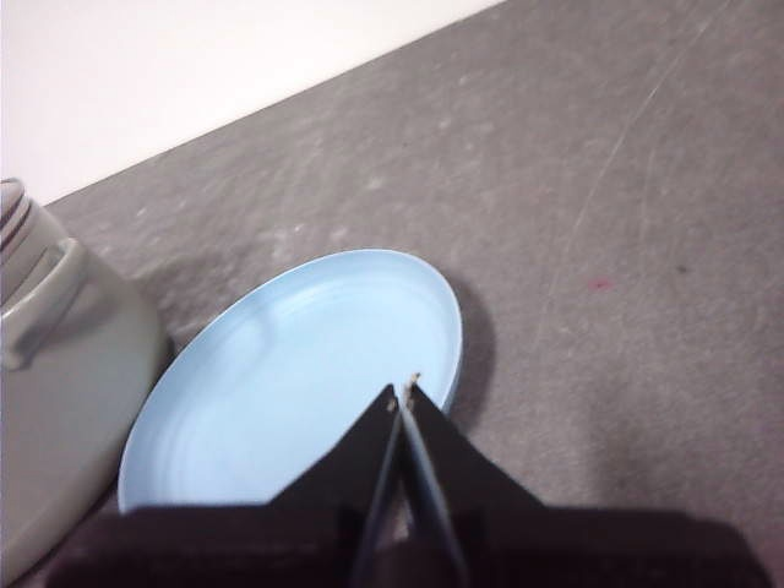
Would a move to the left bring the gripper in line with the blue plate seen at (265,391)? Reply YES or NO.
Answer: YES
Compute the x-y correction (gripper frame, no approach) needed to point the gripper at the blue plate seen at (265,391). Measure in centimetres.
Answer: Left 8.1 centimetres; down 10.1 centimetres
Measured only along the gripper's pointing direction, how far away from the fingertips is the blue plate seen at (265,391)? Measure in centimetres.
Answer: Approximately 17.0 centimetres
